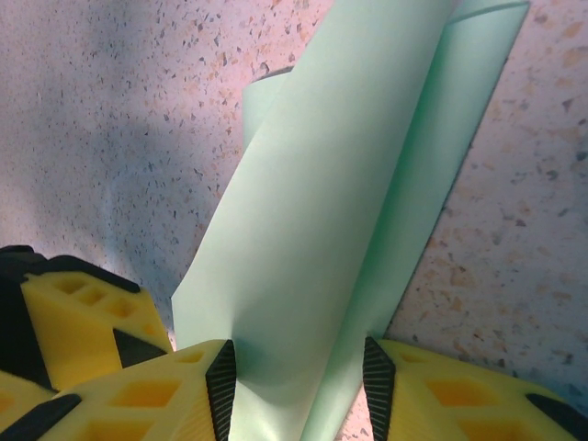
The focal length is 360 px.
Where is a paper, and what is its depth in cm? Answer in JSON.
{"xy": [268, 284], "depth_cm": 9.1}
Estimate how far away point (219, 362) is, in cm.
7.9
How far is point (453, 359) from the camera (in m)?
0.076
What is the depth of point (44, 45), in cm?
26.4
